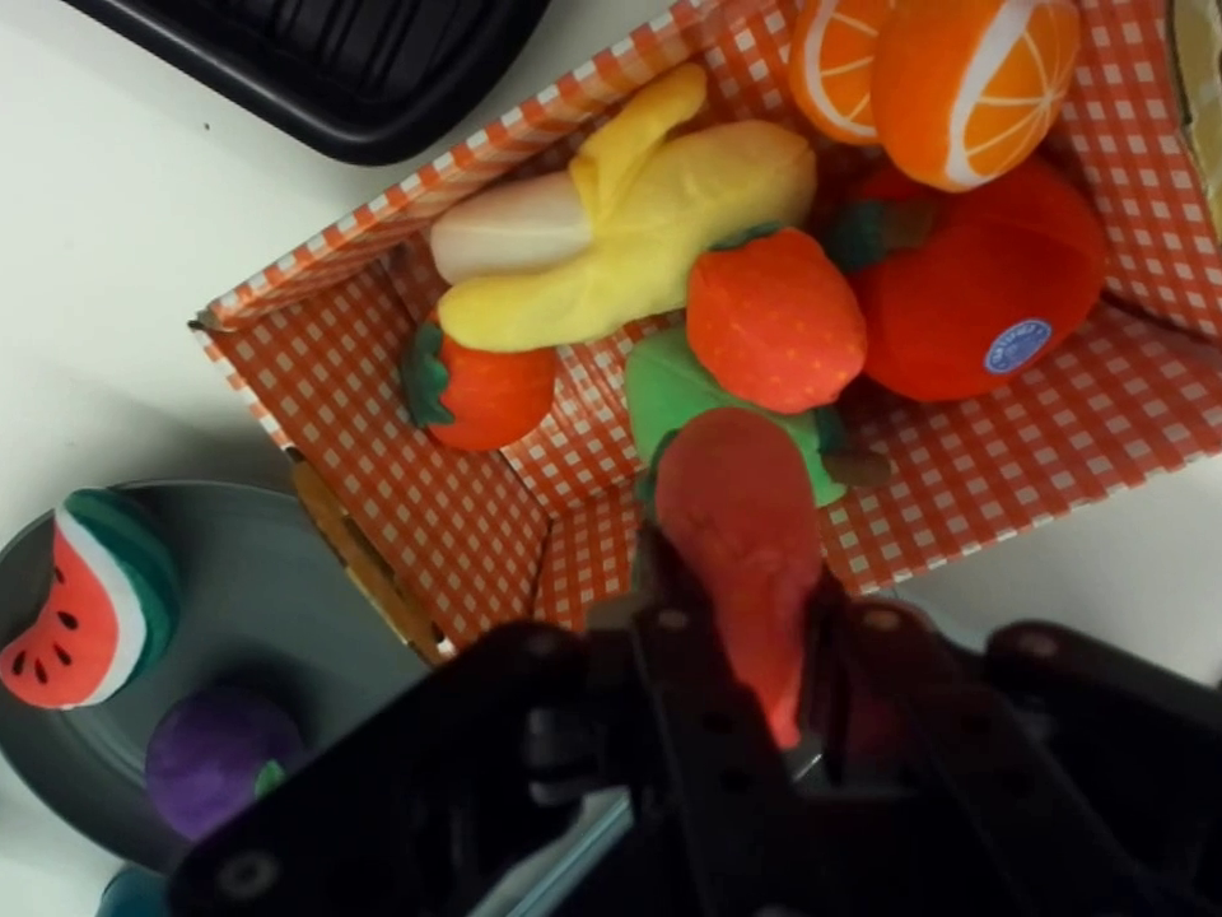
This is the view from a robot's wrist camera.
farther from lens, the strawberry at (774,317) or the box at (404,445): box
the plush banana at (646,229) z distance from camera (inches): 11.2
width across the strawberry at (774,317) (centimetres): 4.9
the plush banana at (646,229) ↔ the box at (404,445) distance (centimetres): 11.2
